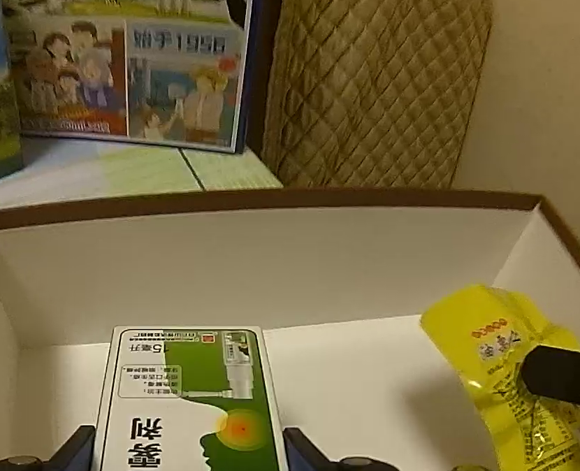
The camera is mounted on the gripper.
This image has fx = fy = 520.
Prompt: delta depth point (302, 131) vs point (499, 418)?
Response: 43.9 cm

Prompt: Check if point (214, 365) is closer to camera than point (255, 125).
Response: yes

Prompt: Looking at this photo, what's the depth of point (156, 168)?
Response: 45.8 cm

Prompt: Which one is deeper in the image, point (257, 38) or point (7, 336)?
Response: point (257, 38)

Prompt: Between point (214, 365) and point (302, 131), how far is it?
Response: 50.0 cm

Prompt: Estimate the distance that separates point (7, 336) and point (499, 418).
Response: 26.1 cm

Prompt: what's the real distance point (156, 168) to point (255, 125)
Response: 18.0 cm

